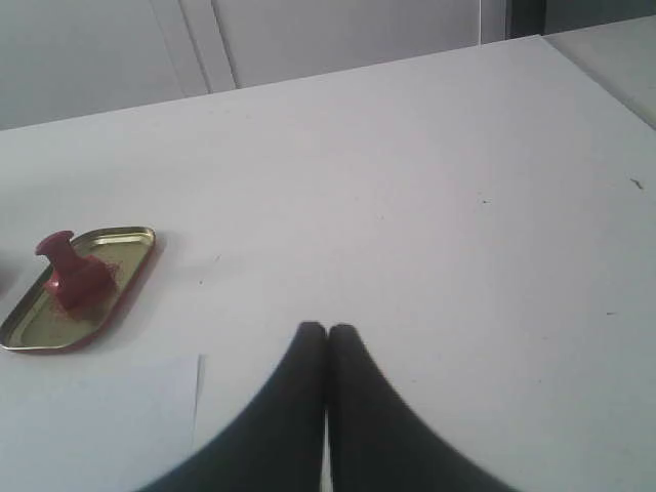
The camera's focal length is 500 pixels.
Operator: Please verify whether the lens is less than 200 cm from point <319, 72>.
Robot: yes
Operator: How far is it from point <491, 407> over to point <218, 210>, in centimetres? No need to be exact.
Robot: It's about 30 cm.
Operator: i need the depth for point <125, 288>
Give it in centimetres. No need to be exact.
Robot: It's 41 cm away.
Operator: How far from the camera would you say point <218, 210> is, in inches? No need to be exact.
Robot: 19 in from the camera.
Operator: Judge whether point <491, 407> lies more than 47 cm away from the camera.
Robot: no
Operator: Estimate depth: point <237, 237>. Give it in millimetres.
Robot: It's 441 mm away.
